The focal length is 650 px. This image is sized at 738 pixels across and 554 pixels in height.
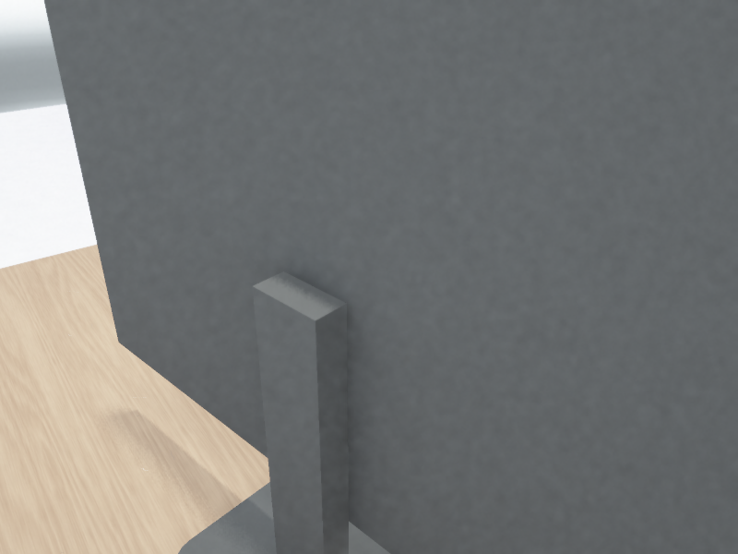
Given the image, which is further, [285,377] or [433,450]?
[285,377]

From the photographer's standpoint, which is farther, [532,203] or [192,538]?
[192,538]

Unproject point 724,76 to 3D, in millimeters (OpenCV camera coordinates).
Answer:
(112, -63, 205)

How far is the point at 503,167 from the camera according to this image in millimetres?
273

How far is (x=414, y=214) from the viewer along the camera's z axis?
1.041 ft

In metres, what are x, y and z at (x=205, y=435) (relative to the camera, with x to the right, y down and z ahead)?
(-0.170, 0.164, 0.678)

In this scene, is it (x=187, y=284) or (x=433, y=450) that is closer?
(x=433, y=450)

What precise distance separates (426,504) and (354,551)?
181mm

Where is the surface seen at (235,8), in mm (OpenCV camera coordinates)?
(-72, -145, 352)

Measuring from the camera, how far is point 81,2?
18.21 inches

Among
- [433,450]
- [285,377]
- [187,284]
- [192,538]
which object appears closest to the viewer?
[433,450]

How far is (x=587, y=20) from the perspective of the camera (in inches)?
8.97

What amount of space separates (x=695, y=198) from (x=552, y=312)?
7.9 centimetres

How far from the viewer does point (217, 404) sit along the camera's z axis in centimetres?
55.2

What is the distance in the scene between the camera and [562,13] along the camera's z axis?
0.233 meters

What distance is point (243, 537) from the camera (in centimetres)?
55.7

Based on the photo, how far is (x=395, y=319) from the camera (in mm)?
355

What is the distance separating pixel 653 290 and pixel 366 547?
1.284 ft

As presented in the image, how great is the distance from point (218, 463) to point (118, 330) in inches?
6.47

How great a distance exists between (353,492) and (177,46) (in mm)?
314

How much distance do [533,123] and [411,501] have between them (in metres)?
0.254

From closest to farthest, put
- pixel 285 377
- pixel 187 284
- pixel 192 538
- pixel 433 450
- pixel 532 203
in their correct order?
1. pixel 532 203
2. pixel 433 450
3. pixel 285 377
4. pixel 187 284
5. pixel 192 538

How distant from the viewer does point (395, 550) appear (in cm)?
44.2
